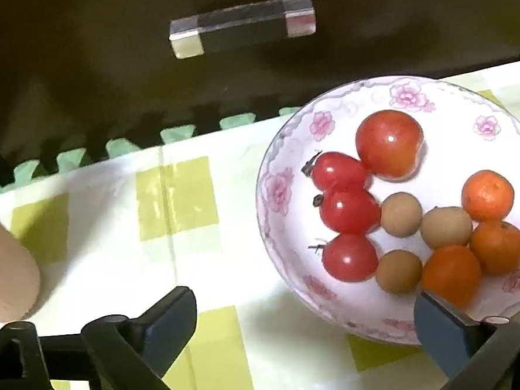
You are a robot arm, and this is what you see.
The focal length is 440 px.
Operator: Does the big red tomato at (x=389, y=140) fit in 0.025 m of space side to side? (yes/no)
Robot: no
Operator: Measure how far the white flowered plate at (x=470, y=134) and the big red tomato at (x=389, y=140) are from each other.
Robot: 0.071 m
